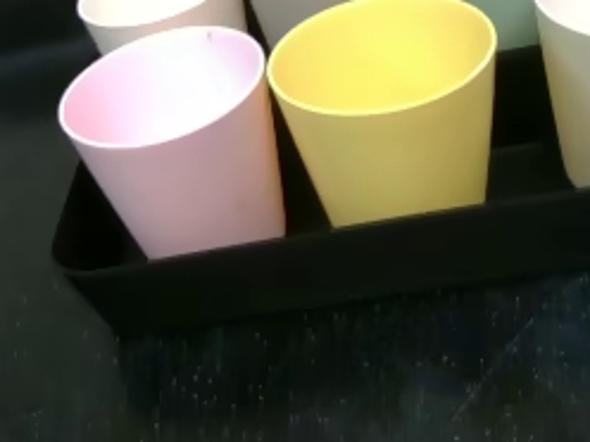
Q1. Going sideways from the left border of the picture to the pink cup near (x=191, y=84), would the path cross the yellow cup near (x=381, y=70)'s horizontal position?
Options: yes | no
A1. no

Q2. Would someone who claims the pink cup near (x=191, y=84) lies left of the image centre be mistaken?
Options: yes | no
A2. no

